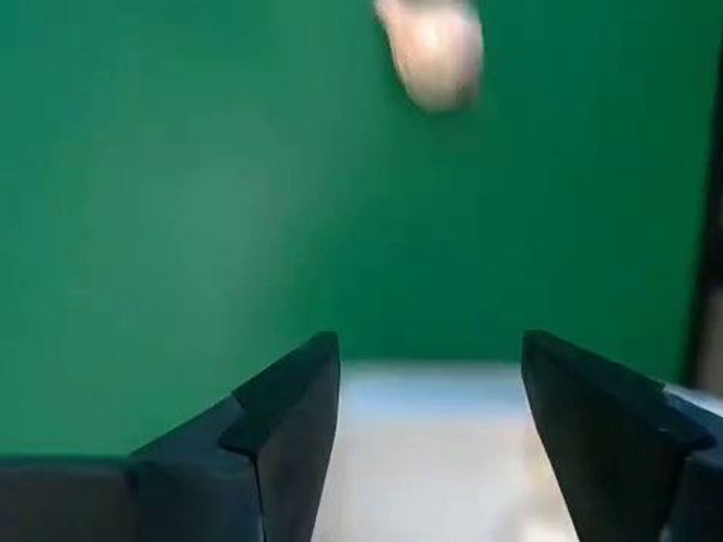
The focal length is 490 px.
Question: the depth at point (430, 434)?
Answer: 26.2 cm

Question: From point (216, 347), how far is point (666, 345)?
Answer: 25.0 cm

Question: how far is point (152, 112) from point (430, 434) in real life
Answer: 21.5 cm

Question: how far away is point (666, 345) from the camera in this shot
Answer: 27.2 cm

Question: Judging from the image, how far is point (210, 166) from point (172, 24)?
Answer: 6.8 cm

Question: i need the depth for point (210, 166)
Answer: 24.2 cm

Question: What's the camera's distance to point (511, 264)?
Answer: 26.0 cm

